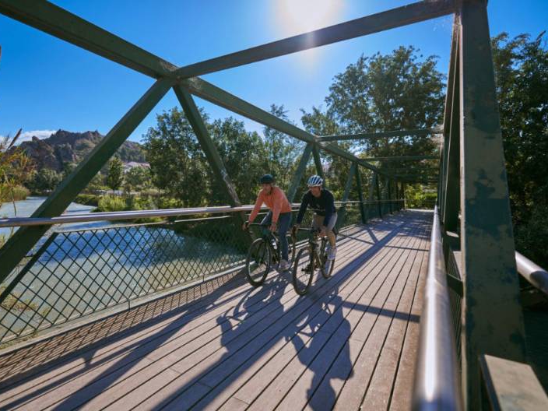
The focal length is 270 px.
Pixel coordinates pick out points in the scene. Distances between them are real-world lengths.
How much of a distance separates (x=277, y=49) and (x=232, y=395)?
136 inches

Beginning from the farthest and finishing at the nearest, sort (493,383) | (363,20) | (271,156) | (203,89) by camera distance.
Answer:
(271,156)
(203,89)
(363,20)
(493,383)

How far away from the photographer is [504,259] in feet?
4.07

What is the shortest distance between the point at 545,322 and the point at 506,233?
13061 millimetres

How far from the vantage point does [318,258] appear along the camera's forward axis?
414 cm

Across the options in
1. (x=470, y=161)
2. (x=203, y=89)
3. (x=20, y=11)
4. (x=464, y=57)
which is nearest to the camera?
(x=470, y=161)

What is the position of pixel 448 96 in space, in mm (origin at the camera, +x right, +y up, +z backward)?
(3016, 1883, -4889)

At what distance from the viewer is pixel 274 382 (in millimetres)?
2101

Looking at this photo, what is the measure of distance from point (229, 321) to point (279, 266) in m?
1.70

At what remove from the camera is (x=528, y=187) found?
53.7 feet

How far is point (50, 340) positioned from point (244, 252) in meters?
3.25

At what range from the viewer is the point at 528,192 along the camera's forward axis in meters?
16.3

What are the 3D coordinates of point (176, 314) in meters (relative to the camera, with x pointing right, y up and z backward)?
(-1.15, -1.27, -3.17)

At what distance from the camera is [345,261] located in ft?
18.8

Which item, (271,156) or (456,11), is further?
(271,156)

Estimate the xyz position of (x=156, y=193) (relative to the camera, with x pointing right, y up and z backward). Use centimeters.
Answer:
(-1129, 115, -2586)

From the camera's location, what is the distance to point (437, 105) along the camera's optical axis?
2076 cm

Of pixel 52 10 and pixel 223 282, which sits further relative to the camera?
pixel 223 282

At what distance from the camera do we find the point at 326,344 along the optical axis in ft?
8.64

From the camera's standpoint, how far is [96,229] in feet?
9.41

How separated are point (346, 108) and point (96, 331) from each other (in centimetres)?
2515

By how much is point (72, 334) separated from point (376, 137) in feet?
24.8

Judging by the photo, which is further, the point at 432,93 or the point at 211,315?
the point at 432,93
